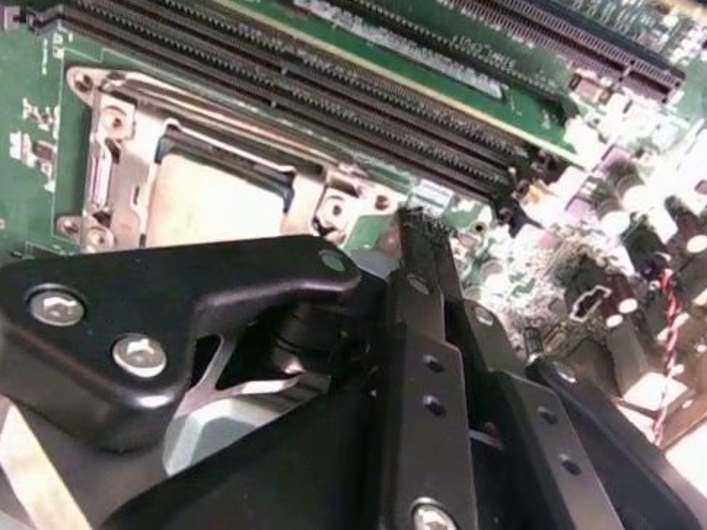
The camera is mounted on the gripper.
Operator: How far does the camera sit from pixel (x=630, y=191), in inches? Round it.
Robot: ~6in
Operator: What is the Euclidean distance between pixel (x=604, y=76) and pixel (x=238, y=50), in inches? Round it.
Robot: ~4in
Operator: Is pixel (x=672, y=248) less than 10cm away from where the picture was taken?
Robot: No
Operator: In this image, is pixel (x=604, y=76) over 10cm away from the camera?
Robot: Yes
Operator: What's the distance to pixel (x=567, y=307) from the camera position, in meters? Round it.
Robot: ~0.19m
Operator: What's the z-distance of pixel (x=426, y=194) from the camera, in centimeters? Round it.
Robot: ~18cm
